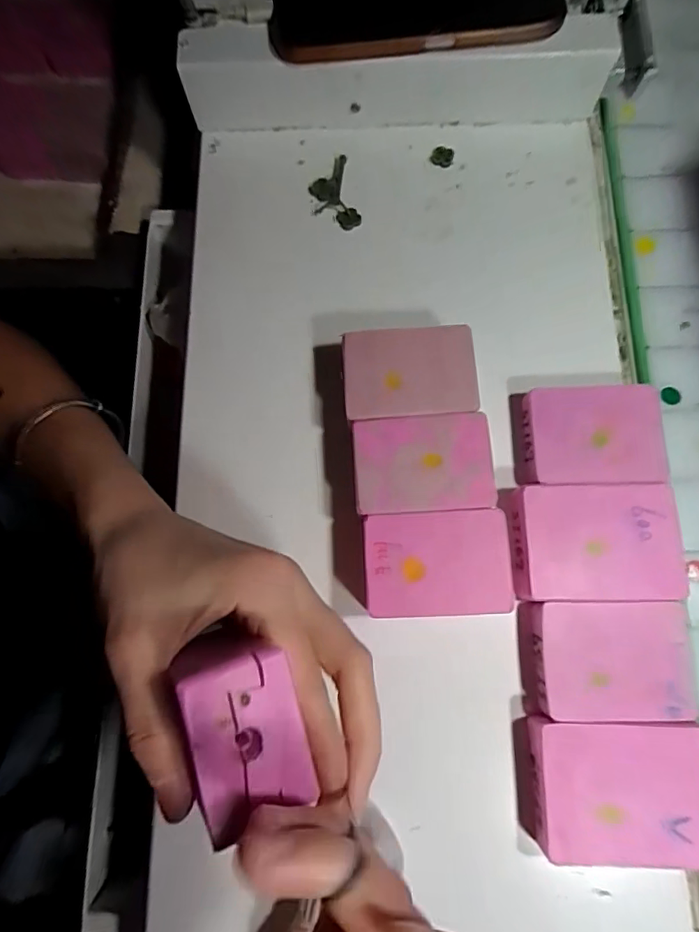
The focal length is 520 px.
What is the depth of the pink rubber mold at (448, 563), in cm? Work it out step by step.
Edges: (364, 562), (511, 562)
Real size ~ 7.4 cm
Apparent size = 511 - 364 = 147 px
Distance = focal length * real size / apparent size = 520 * 7.4 / 147 = 26.2 cm
